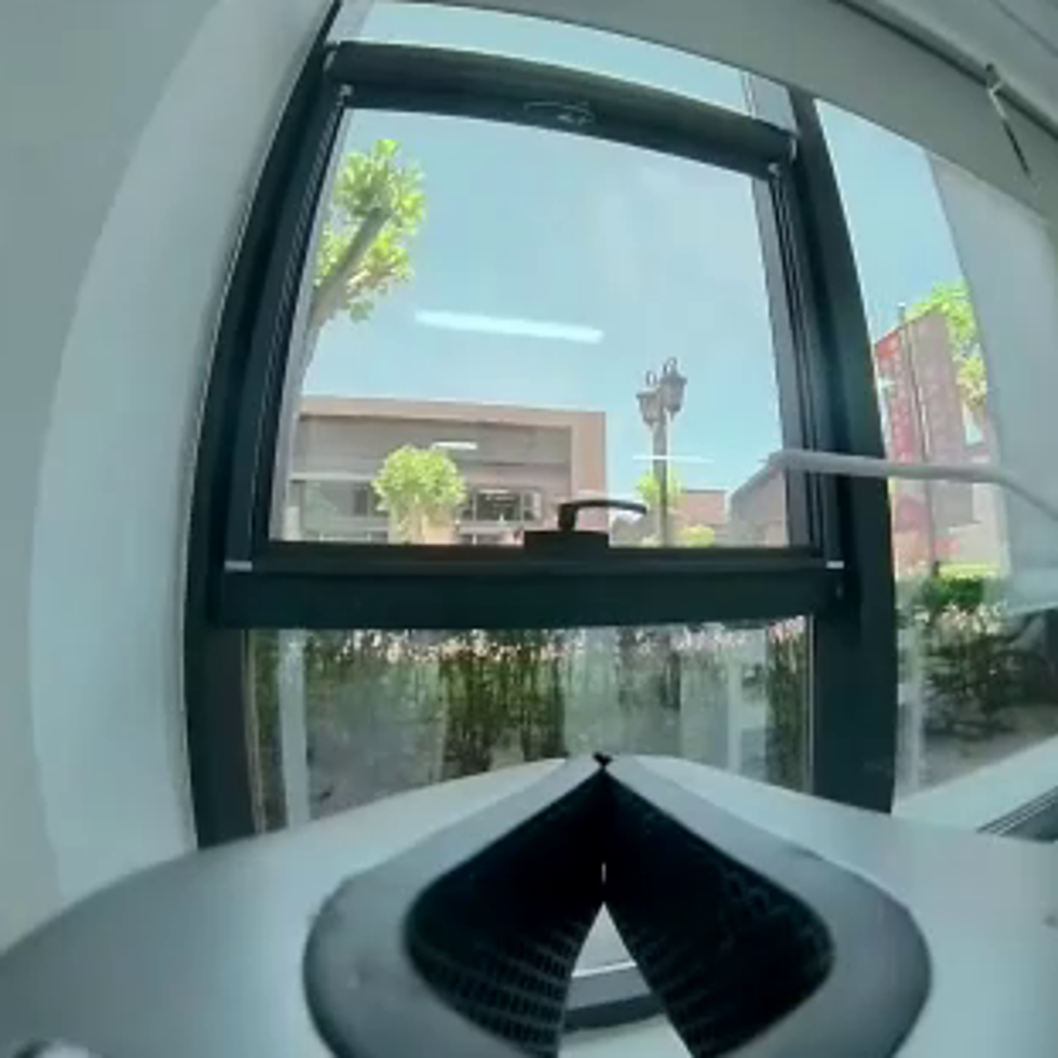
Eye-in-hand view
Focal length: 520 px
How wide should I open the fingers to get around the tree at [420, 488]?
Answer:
Just about 11.3 centimetres.
